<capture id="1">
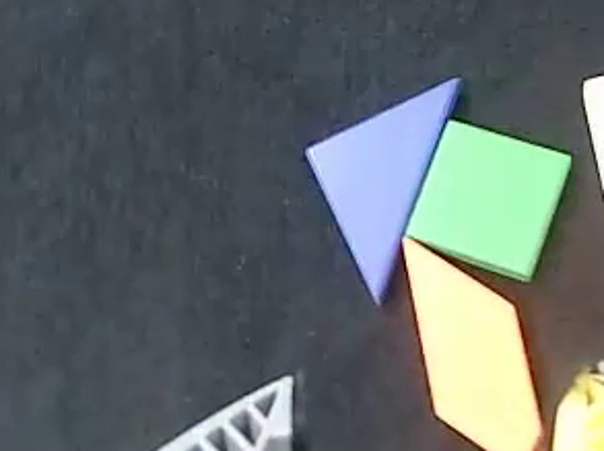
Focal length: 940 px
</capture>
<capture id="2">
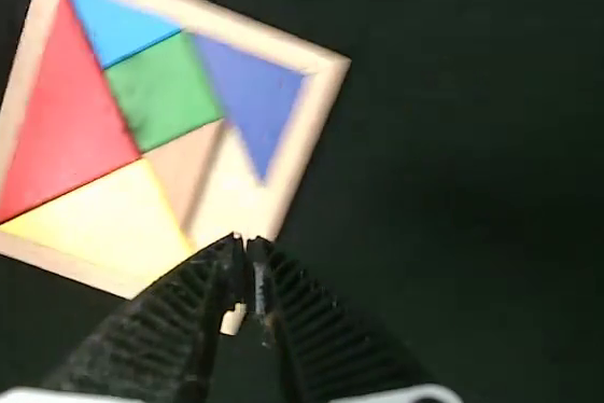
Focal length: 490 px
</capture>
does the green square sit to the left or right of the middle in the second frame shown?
left
